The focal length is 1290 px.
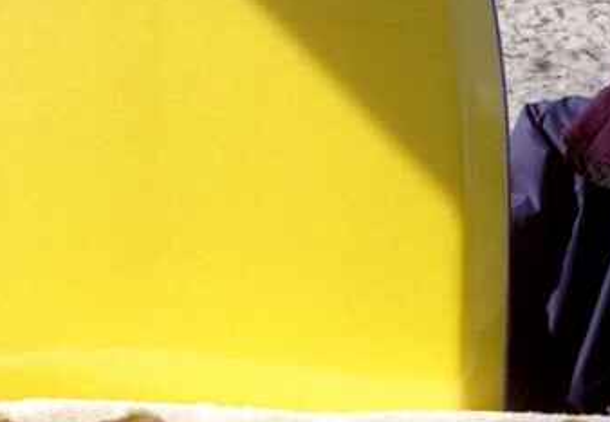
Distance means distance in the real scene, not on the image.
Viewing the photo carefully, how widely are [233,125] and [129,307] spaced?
0.81ft

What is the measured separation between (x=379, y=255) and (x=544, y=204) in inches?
19.1

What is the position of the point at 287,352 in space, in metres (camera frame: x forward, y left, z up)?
(1.45, 0.02, -0.16)

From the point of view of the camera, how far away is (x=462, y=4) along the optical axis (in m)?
1.39

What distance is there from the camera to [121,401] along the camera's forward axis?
1439 millimetres

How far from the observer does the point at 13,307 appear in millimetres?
1545

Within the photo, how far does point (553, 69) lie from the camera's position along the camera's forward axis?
21.8ft

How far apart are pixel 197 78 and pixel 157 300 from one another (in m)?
0.26

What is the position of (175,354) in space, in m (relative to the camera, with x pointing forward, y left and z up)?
(1.48, 0.15, -0.16)

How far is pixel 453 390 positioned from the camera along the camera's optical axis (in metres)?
1.41

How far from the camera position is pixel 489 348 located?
1.44m

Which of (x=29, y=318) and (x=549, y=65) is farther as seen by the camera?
(x=549, y=65)

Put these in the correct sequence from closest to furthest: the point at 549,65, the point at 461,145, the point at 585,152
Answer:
the point at 461,145 → the point at 585,152 → the point at 549,65

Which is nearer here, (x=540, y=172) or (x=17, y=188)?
(x=17, y=188)

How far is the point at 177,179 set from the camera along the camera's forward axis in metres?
1.46

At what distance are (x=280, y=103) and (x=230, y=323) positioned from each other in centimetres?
25

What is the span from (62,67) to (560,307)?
0.76 m

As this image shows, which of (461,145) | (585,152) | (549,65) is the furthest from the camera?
(549,65)

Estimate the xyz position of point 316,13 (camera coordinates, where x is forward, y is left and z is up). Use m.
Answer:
(1.41, -0.01, 0.21)

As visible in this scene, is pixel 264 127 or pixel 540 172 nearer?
pixel 264 127

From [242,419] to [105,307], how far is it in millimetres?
254

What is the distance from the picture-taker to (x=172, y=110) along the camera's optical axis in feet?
4.76

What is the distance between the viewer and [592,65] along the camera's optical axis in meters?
6.74
